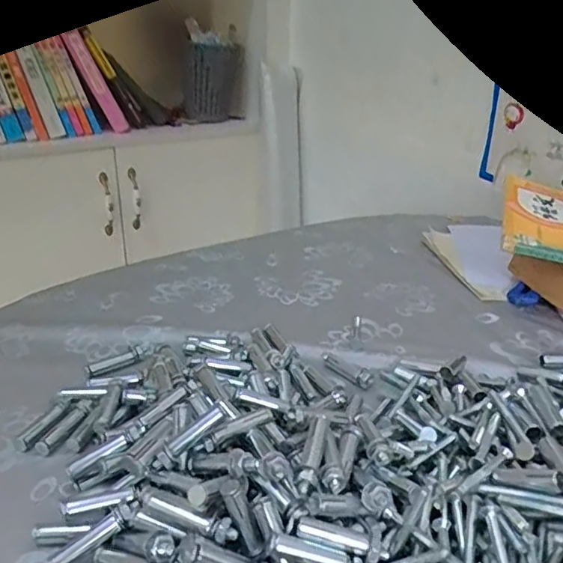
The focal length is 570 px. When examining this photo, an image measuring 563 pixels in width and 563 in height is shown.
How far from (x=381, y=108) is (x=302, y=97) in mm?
195

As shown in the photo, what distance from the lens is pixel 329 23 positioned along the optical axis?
4.248 ft

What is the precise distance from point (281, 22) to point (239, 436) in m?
1.178

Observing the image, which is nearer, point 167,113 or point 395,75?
point 395,75

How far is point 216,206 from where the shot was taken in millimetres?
1431

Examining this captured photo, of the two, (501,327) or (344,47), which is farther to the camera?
(344,47)

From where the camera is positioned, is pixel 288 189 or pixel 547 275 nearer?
pixel 547 275

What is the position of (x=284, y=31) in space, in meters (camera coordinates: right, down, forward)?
(0.008, -0.584, 1.325)

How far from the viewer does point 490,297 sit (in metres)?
0.639

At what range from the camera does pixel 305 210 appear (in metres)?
1.486

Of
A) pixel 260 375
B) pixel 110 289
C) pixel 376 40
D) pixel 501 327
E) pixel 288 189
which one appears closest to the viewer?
pixel 260 375

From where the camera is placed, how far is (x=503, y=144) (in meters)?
0.909

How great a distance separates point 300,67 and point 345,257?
772mm

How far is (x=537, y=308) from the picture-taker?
24.27 inches

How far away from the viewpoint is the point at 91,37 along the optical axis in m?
1.240

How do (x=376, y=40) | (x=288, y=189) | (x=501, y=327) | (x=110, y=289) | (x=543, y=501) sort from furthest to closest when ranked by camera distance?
(x=288, y=189), (x=376, y=40), (x=110, y=289), (x=501, y=327), (x=543, y=501)

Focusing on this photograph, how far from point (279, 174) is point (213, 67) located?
0.299 m

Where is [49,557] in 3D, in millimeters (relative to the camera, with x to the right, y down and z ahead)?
(-134, 159, 326)

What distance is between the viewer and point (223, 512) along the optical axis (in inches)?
12.31

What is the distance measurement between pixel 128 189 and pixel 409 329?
894 mm

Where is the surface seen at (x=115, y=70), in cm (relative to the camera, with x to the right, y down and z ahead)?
(-37.1, -47.2, 126.9)

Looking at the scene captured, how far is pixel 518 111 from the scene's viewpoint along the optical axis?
0.871 m

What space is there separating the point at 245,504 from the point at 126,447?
0.097 m
